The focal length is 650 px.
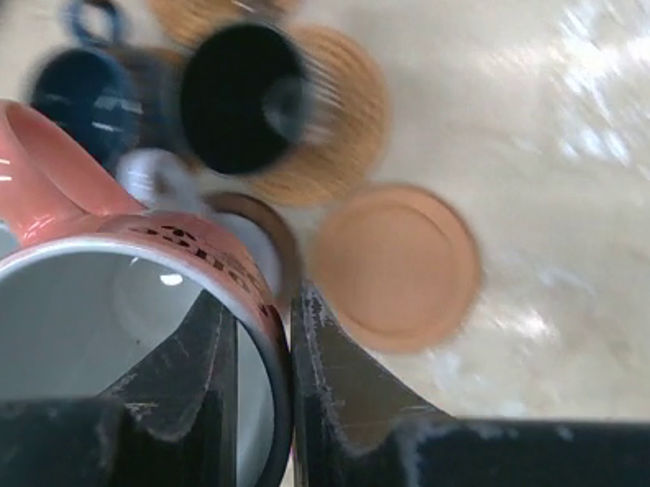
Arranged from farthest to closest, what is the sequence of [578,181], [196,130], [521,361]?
[521,361] > [578,181] > [196,130]

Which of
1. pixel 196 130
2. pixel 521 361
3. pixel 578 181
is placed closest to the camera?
pixel 196 130

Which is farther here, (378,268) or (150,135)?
(378,268)

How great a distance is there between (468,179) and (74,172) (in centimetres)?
22.9

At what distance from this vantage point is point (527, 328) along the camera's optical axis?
329mm

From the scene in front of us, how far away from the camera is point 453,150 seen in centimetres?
33.0

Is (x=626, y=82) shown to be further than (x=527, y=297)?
No

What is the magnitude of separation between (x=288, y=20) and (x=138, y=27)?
10.0 cm

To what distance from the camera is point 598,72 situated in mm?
303

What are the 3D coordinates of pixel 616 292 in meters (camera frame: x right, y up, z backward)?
(0.135, -0.023, -0.313)

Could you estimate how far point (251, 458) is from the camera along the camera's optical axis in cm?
12.9

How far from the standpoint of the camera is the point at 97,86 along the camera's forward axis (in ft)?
1.195

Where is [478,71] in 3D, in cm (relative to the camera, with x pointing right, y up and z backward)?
(7.5, 8.5, -32.0)

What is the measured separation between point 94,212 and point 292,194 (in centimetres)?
22.8

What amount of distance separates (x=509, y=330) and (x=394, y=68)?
145 millimetres

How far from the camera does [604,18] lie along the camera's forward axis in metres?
0.299

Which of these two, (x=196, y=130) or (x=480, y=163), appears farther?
(x=480, y=163)

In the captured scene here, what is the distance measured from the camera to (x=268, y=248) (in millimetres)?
362

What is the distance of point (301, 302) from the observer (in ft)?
0.409

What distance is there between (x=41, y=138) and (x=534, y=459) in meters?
0.130

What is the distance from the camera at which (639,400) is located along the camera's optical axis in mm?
316

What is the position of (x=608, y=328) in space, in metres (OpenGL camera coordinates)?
(0.133, -0.040, -0.317)

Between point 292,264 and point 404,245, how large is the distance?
0.064 metres
